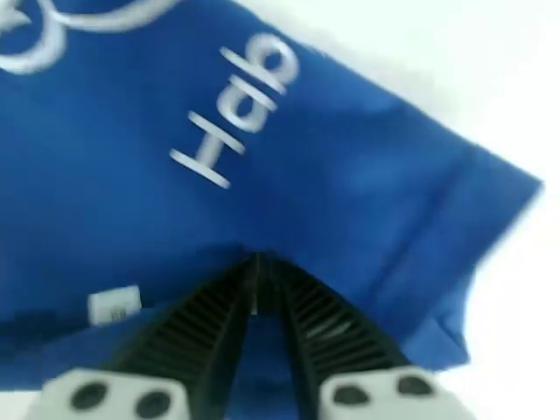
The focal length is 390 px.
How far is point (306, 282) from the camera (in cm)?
11.7
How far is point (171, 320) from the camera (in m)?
0.097
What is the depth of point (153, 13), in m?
0.126
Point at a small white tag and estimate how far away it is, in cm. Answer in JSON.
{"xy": [113, 304], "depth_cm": 13.9}
